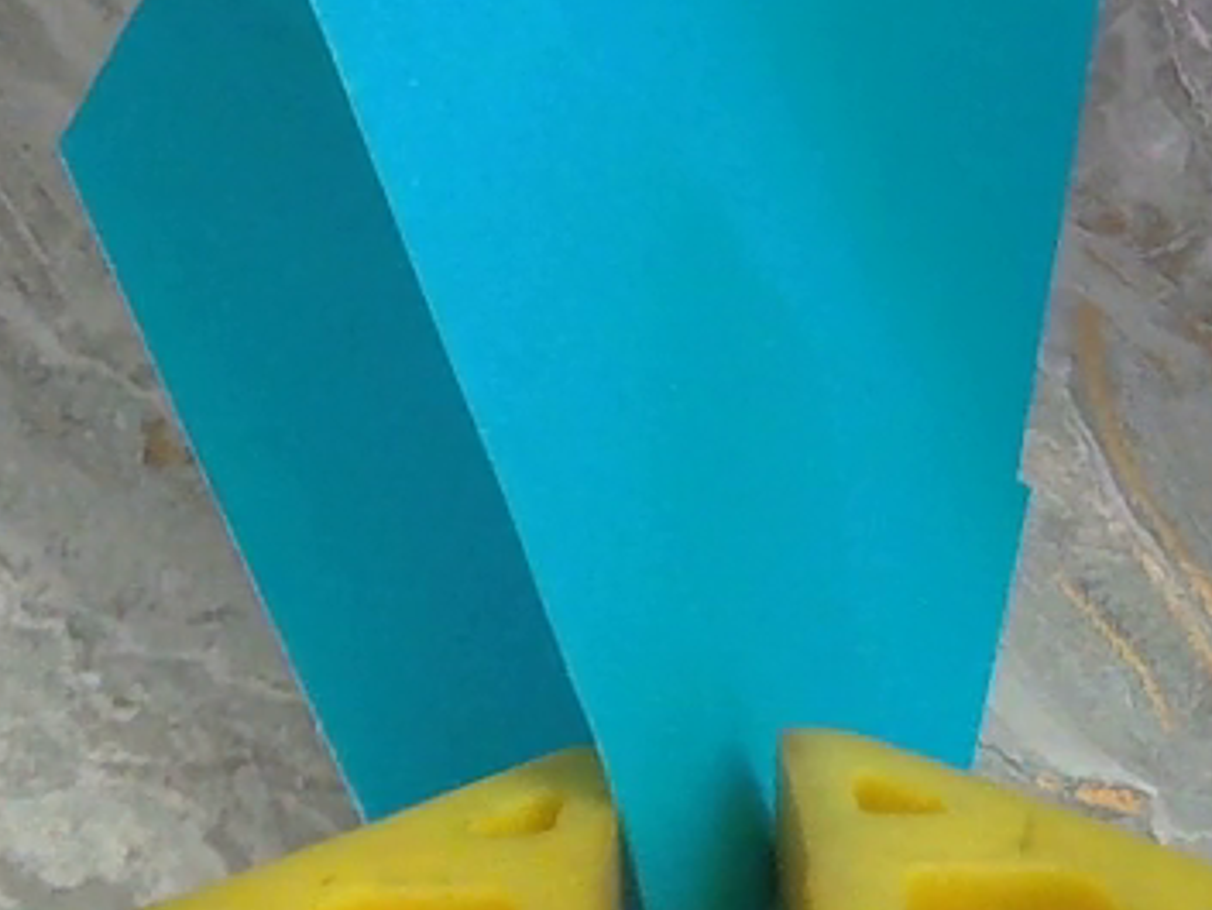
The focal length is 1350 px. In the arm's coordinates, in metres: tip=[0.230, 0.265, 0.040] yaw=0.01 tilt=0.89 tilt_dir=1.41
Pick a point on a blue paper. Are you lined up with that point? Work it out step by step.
Blue paper: at (575, 139)
Going straight down, the gripper lands at: (713, 804)
Gap right in the picture ≈ -0.013 m
Gap up in the picture ≈ 0.040 m
Picture right, in the arm's axes = (cos(yaw), sin(yaw)) = (cos(0.01), sin(0.01)) = (1.000, 0.010)
Picture up, in the arm's axes = (-sin(yaw), cos(yaw)) = (-0.010, 1.000)
Move = gap right · picture right + gap up · picture up = -0.013 · (1.000, 0.010) + 0.040 · (-0.010, 1.000) = (-0.013, 0.040) m
Target = tip + move = (0.230, 0.265) + (-0.013, 0.040) = (0.217, 0.305) m
Length of the move = √((-0.013)² + 0.040²) = 0.042 m
Lined up (within 0.02 m)? 0.042 ≥ 0.02, so no
